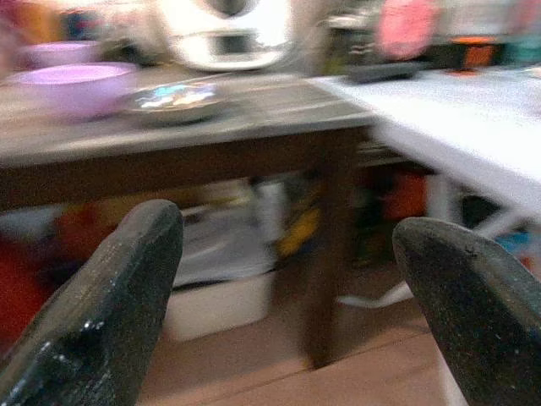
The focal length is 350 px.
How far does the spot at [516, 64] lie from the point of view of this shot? 36.4 in
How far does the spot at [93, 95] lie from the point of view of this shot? 19.3 in
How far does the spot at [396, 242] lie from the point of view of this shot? 4.2 in
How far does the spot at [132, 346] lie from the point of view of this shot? 2.6 in
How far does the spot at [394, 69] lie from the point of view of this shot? 31.7 in
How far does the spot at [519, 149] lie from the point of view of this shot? 17.4 in
